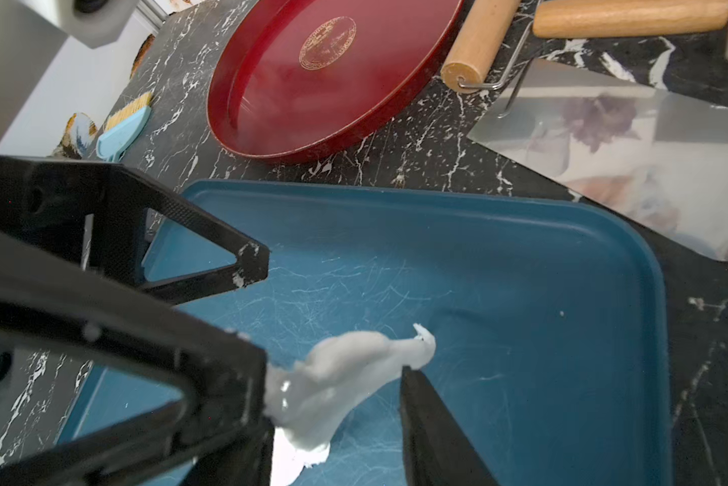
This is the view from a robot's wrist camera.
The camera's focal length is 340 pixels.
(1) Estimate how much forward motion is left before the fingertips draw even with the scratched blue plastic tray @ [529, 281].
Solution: The approach-axis offset between the TCP and the scratched blue plastic tray @ [529, 281] is 75 millimeters.
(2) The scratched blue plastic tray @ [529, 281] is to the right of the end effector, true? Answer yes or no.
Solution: yes
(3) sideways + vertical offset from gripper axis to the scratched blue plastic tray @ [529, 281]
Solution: To center the scratched blue plastic tray @ [529, 281] on the tool axis, the gripper moves 97 millimeters to the right and 27 millimeters down.
